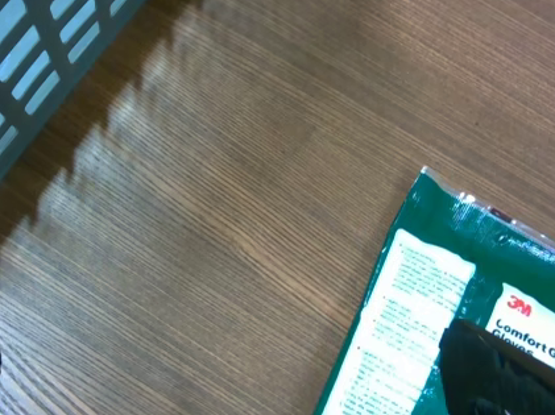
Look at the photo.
<question>How much lateral travel brings the tool tip in line with the dark green package? In cm, please.</question>
<answer>Right 15.4cm.</answer>
<question>If we only count the gripper's forward direction, how far is the dark green package from the fingertips? In cm, please.</question>
<answer>14.9cm.</answer>
